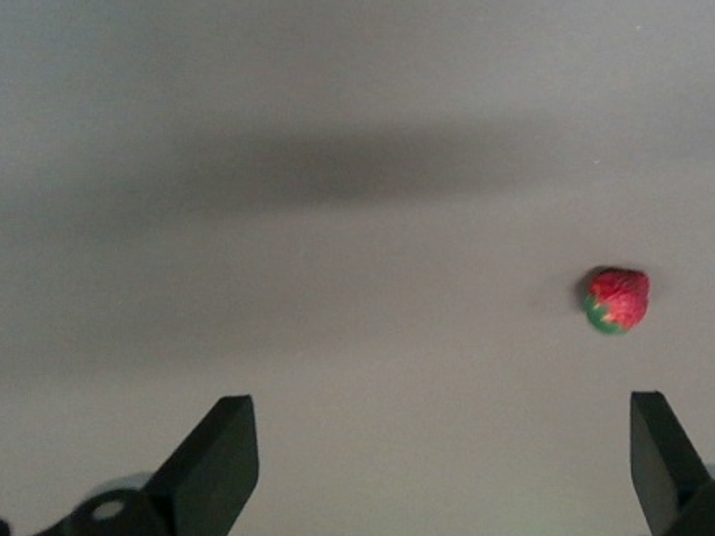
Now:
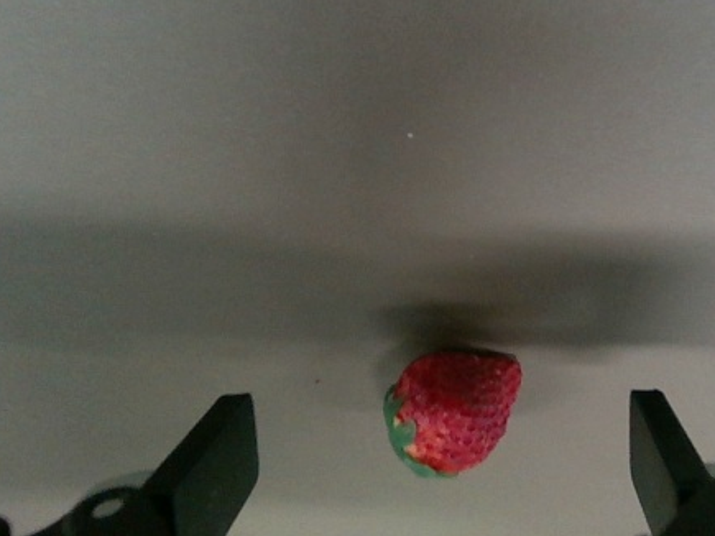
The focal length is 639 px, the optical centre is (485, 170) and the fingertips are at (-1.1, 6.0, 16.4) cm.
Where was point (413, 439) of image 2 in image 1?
[607, 311]
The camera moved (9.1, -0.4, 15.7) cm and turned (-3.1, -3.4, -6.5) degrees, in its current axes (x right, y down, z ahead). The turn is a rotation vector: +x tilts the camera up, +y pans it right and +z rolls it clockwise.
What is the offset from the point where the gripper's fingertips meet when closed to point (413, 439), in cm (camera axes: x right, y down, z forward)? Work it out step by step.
Match in image 1: (607, 311)
Lens distortion: small
With the camera's turn undone = (607, 311) rotated by (3.1, 3.4, 6.5) degrees = (630, 292)
Disparity in x = 630 - 413 = 217 px
Pixels from centre = 630 - 485 = 145 px
Depth = (focal length · move right - pixels from centre · move ahead) / disparity = (639 · 9.1 - 145 · 15.7) / 217 = (5814.9 - 2276.5) / 217 = 3538.4 / 217 = 16.3 cm
Right of the camera = (x - centre x) · depth / focal length = (413 - 485) · 16.3 / 639 = -1.8 cm
Down from the camera = (y - centre y) · depth / focal length = (439 - 170) · 16.3 / 639 = 6.9 cm
Offset = (right, down, depth) - fingertips = (-1.8, 6.9, 16.3) - (-1.1, 6.0, 16.4) = (-0.7, 0.9, -0.1) cm
Would the fingertips close on that exact spot? yes
